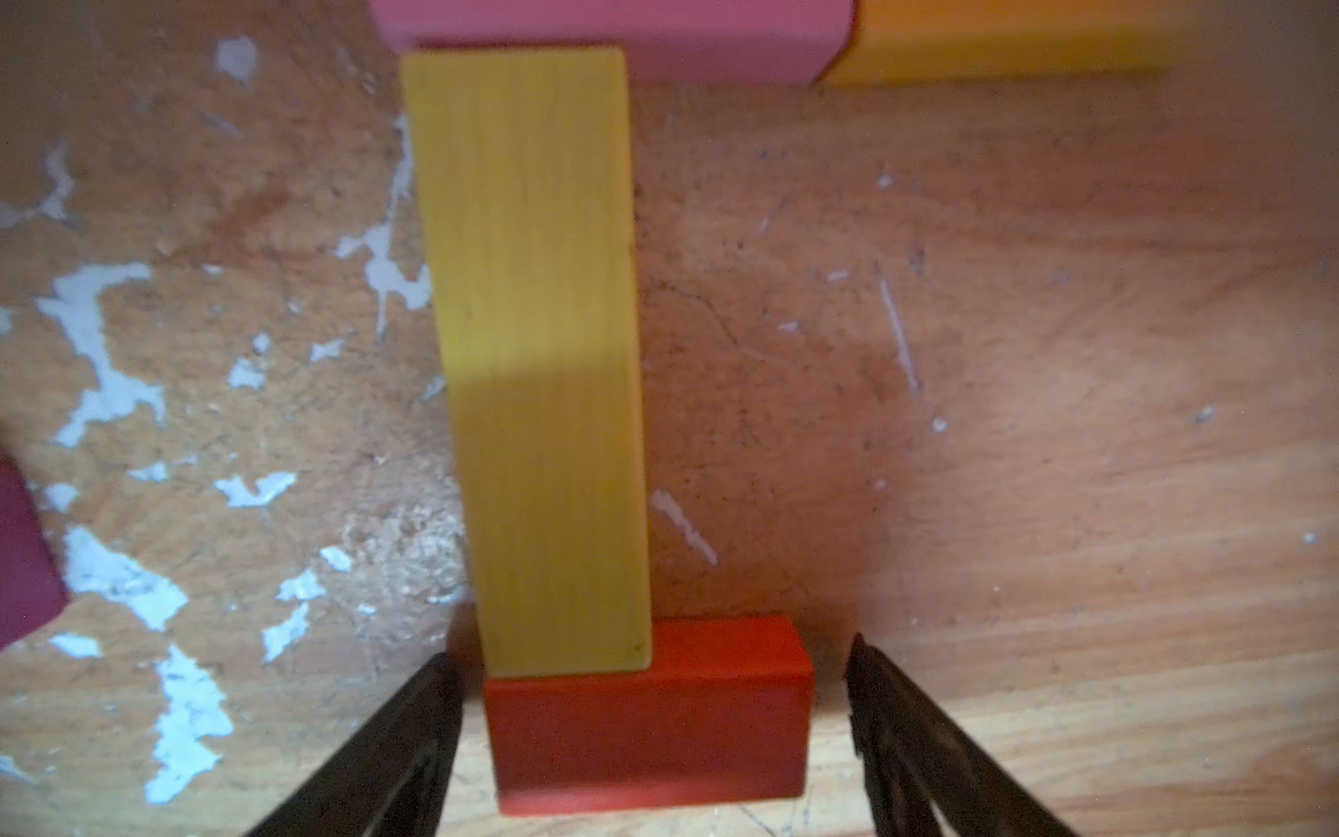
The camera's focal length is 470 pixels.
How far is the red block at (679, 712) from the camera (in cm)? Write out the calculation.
True span ≈ 5.9 cm
Opposite edges: (489, 727), (813, 703)
Span in the image = √((813 − 489)² + (727 − 703)²) = 325 px
Depth = focal length × true span ÷ span in the image = 470 × 5.9 ÷ 325 = 8.5 cm
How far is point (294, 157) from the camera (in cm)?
7.7
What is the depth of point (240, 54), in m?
0.073
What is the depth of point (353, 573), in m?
0.094
